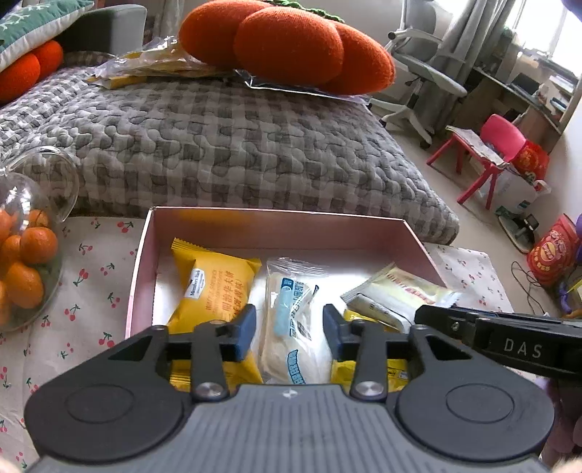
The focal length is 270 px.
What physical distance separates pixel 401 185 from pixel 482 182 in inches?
44.40

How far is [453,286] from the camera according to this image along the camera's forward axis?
0.292 metres

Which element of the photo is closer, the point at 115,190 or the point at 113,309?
the point at 113,309

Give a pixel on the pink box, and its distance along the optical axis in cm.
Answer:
(276, 227), 23.6 cm

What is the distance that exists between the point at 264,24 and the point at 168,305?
0.320 m

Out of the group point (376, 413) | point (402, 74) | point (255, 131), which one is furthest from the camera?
point (402, 74)

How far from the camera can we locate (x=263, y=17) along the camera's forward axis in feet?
0.781

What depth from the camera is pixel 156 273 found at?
205 millimetres

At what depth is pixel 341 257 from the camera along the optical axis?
26.8cm

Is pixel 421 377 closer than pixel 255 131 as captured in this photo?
Yes

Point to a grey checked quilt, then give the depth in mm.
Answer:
(226,145), 247 mm

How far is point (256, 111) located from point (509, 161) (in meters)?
1.457

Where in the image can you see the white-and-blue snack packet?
(291, 320)

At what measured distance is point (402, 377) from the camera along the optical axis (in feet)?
0.538

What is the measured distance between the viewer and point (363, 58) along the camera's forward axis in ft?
0.952

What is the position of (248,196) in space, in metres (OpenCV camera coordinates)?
(-0.038, -0.049, 0.258)

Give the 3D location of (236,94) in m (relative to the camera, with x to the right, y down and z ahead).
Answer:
(-0.067, -0.199, 0.309)

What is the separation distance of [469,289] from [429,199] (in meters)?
0.132

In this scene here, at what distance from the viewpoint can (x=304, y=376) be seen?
152mm

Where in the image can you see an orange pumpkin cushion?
(287,43)

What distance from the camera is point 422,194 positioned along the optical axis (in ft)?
1.022
